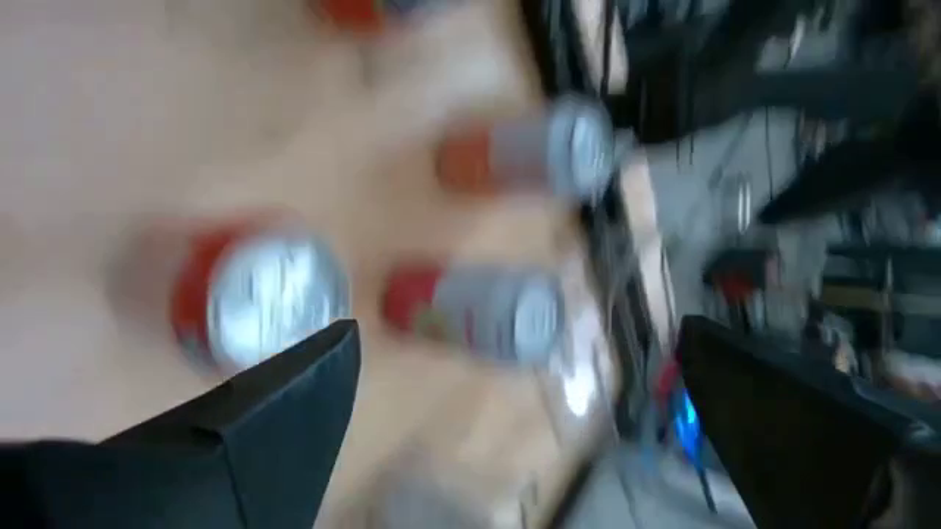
<question>Figure out the length of the can at <488, 307>.</question>
<answer>It's about 130 mm long.</answer>
<question>Quick check: width of the can at <488, 307>?</question>
<answer>Something like 52 mm.</answer>
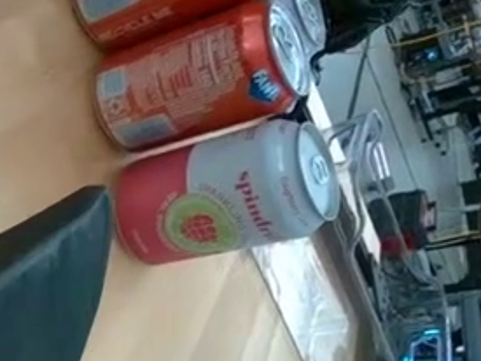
<question>Figure out the length of the red soda can at <214, 76>.</question>
<answer>It's about 128 mm long.</answer>
<question>Quick check: width of the red soda can at <214, 76>?</question>
<answer>Something like 60 mm.</answer>
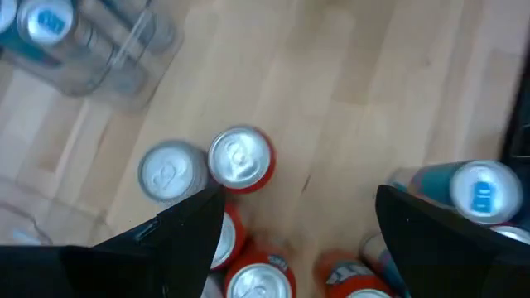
<question>Quick check: width of the red-and-silver aluminium can at <242, 156>?</question>
<answer>Something like 60 mm.</answer>
